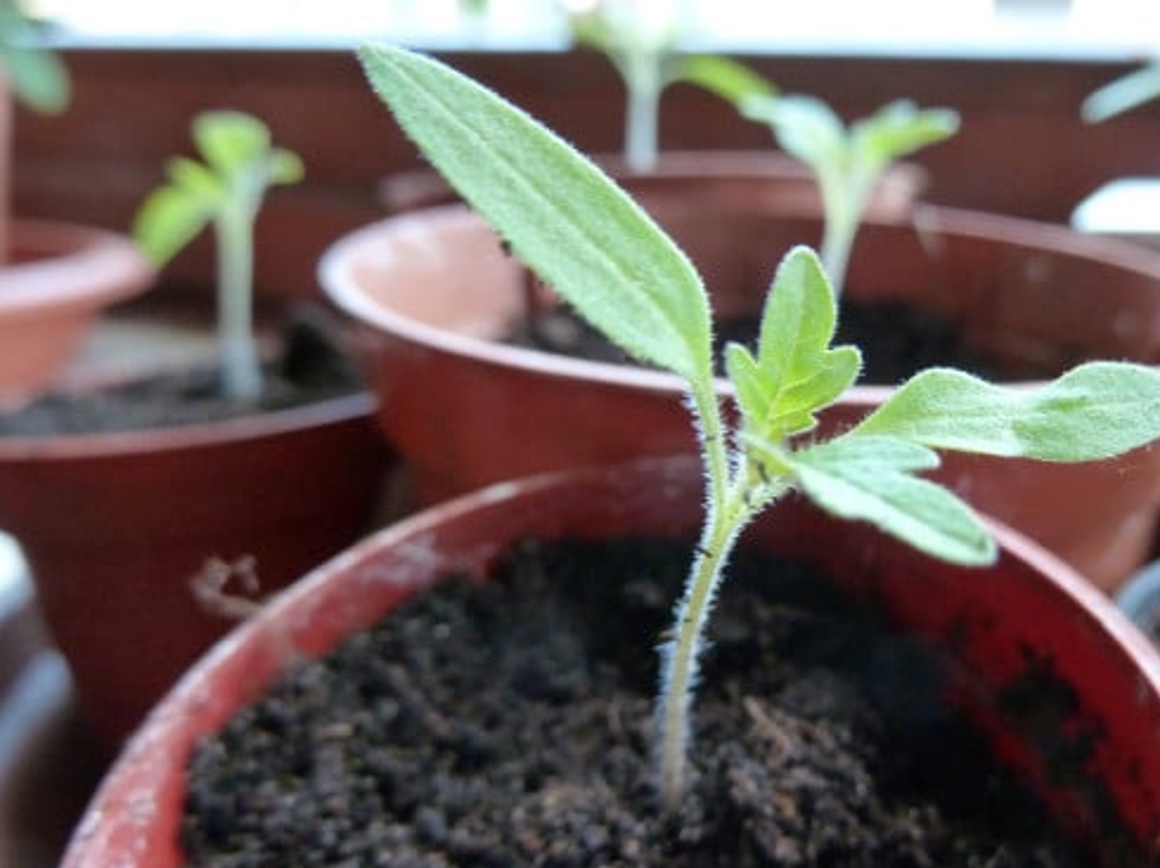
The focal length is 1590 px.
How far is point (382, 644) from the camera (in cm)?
17.1
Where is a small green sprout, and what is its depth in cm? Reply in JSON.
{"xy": [765, 379], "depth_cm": 13.9}
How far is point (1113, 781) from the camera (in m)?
0.155
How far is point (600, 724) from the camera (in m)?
0.169
